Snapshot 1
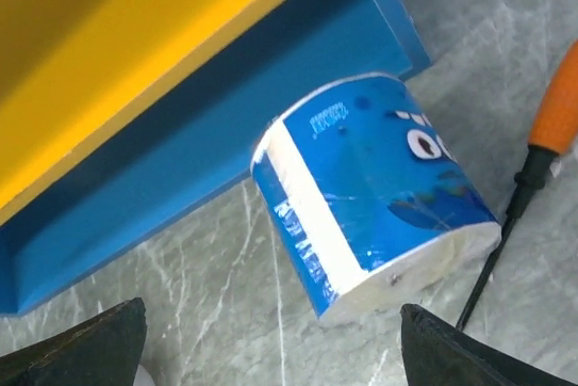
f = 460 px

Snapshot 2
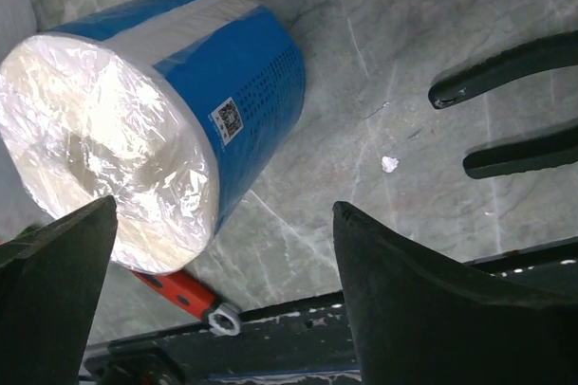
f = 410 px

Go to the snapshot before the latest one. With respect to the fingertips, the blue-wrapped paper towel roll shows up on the right side of the frame.
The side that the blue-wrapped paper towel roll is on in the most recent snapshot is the left.
